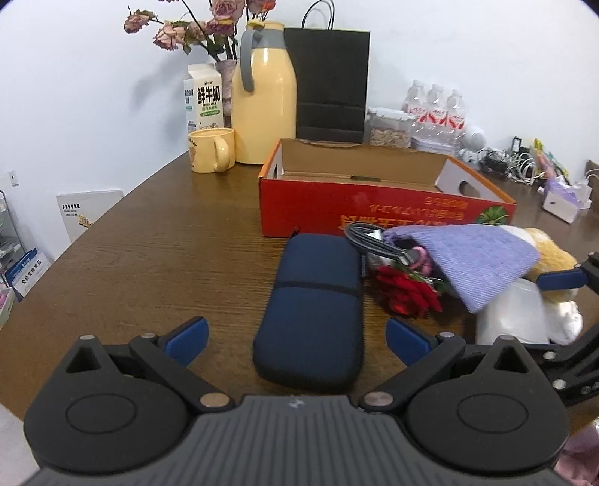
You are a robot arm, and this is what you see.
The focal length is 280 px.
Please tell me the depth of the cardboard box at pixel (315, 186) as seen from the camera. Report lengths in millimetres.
About 282 mm from the camera.
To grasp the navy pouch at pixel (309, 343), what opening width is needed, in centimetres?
roughly 6.8 cm
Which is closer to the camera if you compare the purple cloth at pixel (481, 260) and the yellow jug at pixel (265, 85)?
Pretty sure it's the purple cloth.
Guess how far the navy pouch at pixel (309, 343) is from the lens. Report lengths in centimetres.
Its depth is about 17.3 cm.
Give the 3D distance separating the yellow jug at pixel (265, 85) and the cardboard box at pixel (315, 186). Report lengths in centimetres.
Roughly 32.9 cm in a straight line.
